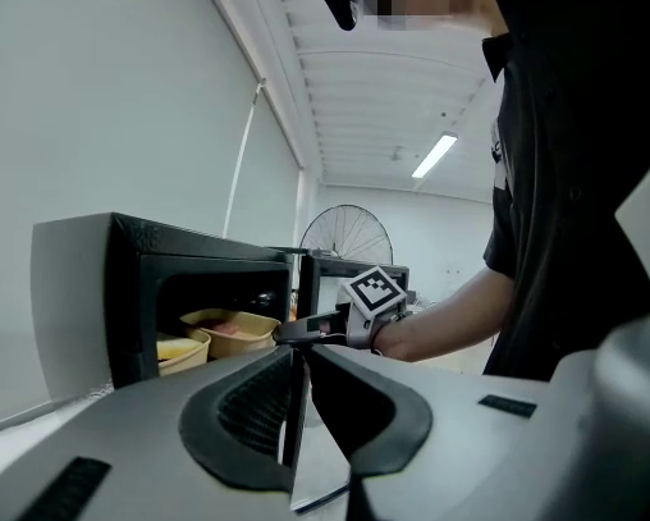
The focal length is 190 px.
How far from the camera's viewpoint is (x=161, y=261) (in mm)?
101

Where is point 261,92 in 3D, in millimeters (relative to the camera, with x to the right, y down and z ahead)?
(-522, -1489, 1302)

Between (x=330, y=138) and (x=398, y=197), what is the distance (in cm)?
190.2

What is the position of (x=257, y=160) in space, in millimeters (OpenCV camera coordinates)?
(-582, -890, 1517)

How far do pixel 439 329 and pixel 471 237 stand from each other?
4.445m

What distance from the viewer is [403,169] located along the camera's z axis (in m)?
3.261

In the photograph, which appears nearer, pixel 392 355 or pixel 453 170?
pixel 392 355

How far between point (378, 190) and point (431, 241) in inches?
58.61

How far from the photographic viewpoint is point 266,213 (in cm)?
190.1

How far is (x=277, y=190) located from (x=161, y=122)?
1546 millimetres

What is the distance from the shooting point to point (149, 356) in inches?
3.47

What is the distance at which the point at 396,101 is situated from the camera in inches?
68.64

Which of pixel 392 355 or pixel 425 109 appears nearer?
pixel 392 355

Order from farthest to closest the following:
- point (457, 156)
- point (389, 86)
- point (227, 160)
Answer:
point (457, 156), point (389, 86), point (227, 160)

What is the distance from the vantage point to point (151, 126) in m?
0.500

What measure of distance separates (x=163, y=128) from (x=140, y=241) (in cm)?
94.9

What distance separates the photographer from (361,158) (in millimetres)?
3043

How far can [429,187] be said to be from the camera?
3.575 metres

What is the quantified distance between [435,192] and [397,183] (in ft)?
2.668

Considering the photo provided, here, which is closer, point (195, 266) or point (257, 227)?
point (195, 266)

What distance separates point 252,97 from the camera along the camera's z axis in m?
1.201

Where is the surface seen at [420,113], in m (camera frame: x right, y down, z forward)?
(1.190, -1.728, 1.864)

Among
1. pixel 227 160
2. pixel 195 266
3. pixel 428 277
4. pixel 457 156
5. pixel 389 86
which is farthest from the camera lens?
pixel 428 277
